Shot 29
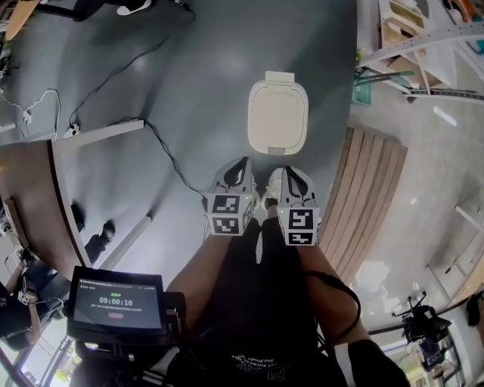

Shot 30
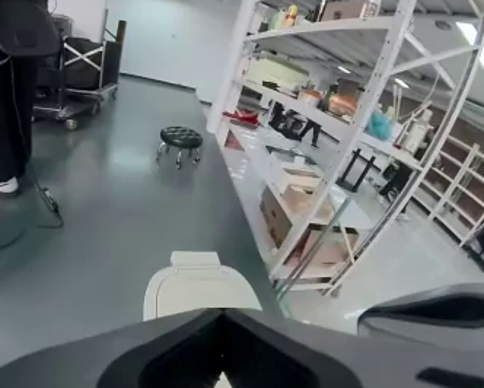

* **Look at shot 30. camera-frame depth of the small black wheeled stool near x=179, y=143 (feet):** 5
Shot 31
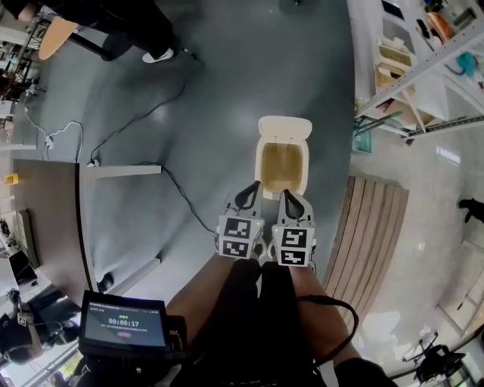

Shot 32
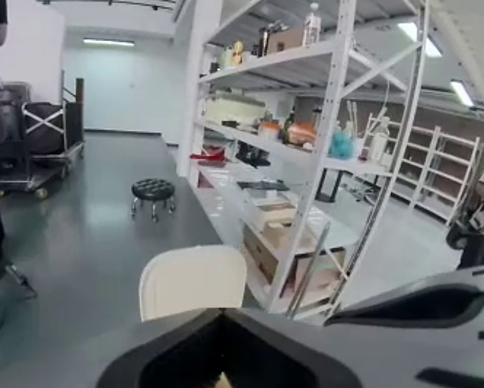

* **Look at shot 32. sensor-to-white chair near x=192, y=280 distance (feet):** 1
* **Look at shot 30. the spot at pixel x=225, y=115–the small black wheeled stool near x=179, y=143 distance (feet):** 3
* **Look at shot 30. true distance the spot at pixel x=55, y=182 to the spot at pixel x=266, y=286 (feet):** 4
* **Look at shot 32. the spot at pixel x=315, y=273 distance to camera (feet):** 4
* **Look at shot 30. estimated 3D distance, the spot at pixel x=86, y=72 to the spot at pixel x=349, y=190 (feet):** 13
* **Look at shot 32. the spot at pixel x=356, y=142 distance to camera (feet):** 3
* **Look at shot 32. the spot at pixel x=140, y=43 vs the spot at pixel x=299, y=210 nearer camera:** spot at pixel x=299, y=210
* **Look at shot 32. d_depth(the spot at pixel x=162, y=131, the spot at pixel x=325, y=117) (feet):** 15
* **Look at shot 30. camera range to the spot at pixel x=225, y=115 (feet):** 7
